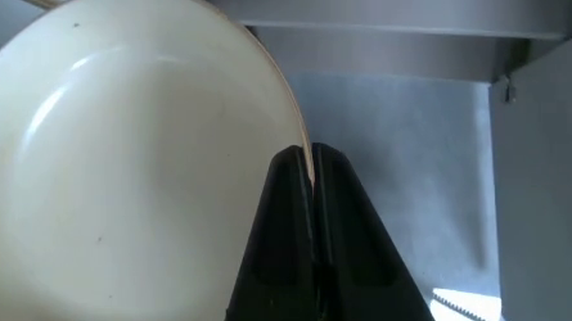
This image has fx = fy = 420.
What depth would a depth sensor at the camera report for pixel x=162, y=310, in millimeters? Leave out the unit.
166
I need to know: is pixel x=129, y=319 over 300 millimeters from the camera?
no
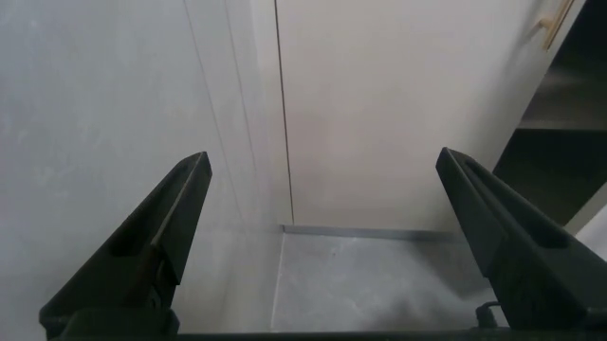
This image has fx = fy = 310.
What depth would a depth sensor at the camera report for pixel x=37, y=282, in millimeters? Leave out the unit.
121
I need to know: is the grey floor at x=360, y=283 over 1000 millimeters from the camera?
no
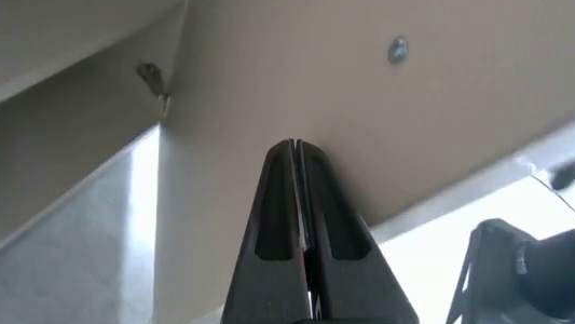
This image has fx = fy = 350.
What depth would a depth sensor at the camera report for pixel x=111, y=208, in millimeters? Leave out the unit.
685
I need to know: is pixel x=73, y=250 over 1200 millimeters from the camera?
no
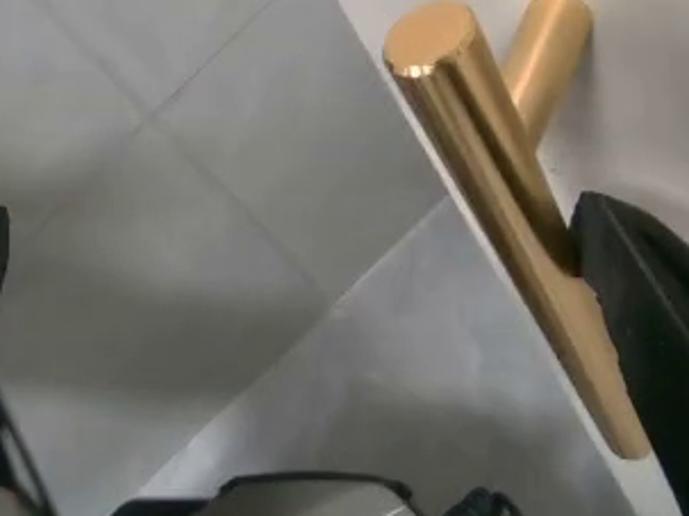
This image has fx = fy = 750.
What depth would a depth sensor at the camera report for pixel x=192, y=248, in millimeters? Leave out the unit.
792
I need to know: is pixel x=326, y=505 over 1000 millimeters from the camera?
no
